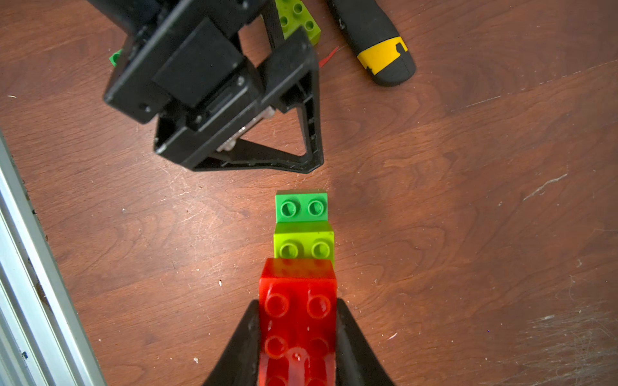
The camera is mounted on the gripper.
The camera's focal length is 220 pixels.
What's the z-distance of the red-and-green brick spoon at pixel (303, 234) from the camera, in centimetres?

The depth is 10.0 cm.

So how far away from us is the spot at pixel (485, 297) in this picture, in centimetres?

The depth is 24.7 cm.

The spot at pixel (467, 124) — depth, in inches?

The depth is 8.7 in.

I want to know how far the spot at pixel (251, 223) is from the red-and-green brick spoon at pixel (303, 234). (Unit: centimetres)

Somewhere around 13.8 cm.

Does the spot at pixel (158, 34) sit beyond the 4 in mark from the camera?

no

